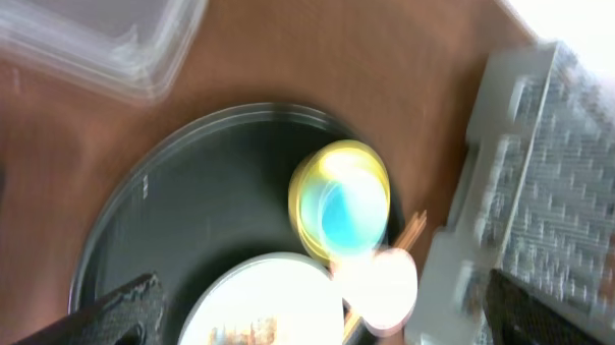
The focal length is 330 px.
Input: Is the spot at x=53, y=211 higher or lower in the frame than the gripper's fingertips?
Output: higher
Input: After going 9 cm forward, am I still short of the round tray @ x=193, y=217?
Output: yep
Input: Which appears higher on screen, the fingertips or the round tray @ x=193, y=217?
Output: the round tray @ x=193, y=217
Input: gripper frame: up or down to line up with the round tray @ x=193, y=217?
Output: down
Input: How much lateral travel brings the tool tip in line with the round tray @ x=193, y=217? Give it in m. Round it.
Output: 0.12 m to the left
